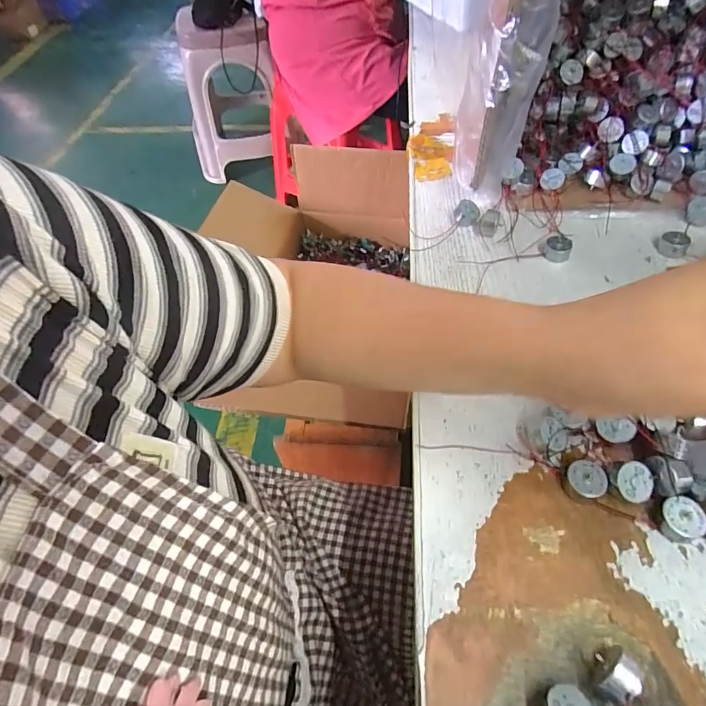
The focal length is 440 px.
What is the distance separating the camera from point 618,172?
422 mm

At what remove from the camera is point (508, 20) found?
1.012 feet

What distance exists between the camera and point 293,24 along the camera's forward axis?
3.554 feet

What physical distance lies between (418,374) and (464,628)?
0.465 feet

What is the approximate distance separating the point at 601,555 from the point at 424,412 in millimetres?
137

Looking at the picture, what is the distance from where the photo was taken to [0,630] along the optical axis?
0.145 metres

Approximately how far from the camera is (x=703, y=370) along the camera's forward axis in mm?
147

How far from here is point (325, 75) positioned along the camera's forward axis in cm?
113.3

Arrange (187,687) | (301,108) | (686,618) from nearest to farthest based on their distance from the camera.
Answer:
(187,687) → (686,618) → (301,108)

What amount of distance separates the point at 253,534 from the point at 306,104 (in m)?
1.306

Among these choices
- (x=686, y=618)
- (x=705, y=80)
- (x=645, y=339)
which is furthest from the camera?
(x=705, y=80)

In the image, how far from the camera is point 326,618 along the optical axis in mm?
371

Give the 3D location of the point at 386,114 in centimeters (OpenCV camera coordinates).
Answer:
(9.5, -64.8, 115.7)

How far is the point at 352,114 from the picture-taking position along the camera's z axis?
3.880 feet

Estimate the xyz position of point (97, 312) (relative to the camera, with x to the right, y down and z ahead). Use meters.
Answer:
(-0.105, -0.017, 0.188)

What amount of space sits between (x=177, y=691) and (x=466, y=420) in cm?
21.6

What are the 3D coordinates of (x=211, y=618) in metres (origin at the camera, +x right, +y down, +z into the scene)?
(-0.063, 0.119, 0.208)

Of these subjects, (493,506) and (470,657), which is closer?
(470,657)

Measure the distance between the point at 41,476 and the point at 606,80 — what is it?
0.561 m

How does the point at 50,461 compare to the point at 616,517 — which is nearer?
the point at 50,461

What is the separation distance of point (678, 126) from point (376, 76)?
823 millimetres

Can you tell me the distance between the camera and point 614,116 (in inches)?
16.97

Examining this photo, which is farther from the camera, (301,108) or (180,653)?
(301,108)
